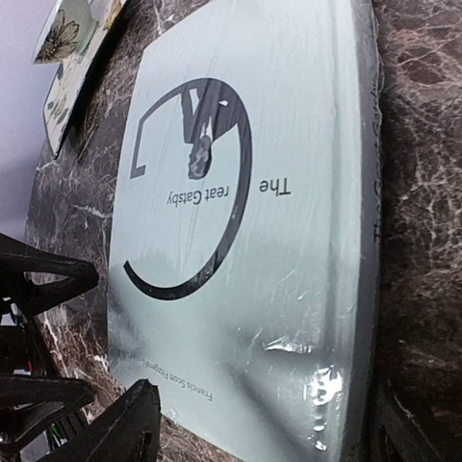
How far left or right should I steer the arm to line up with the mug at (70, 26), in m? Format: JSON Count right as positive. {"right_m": -0.23}
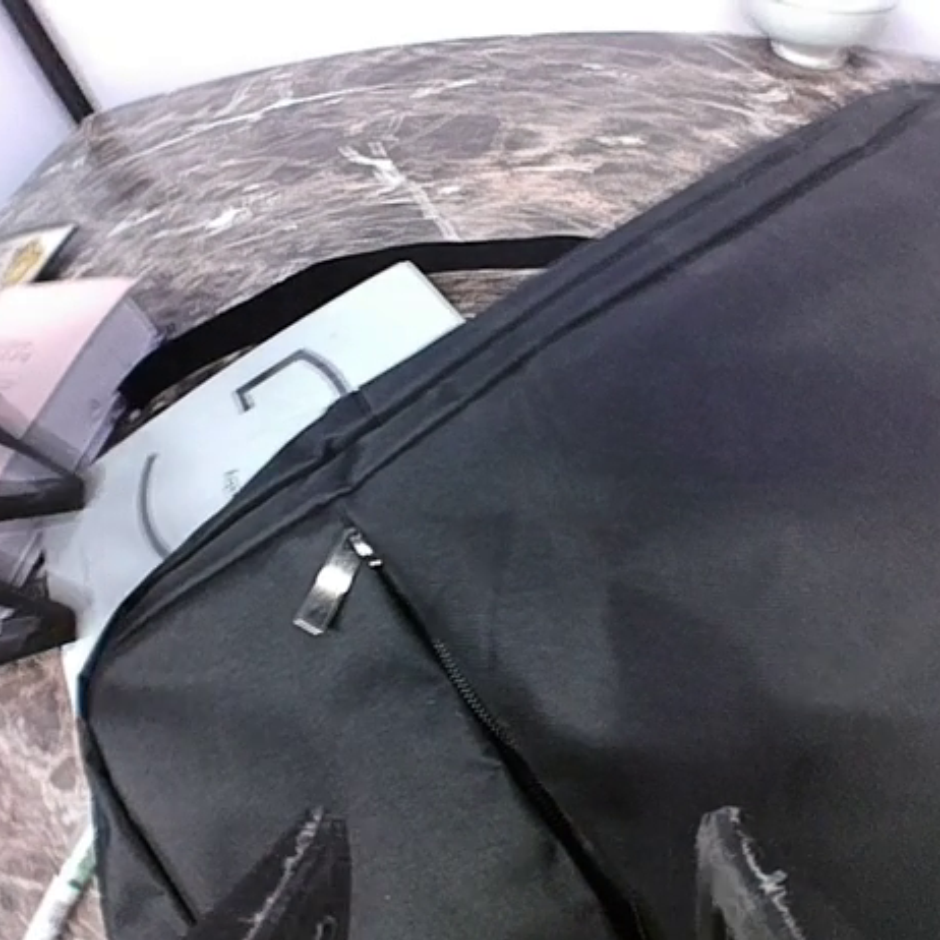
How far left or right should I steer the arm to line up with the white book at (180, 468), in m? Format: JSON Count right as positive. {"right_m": -0.15}
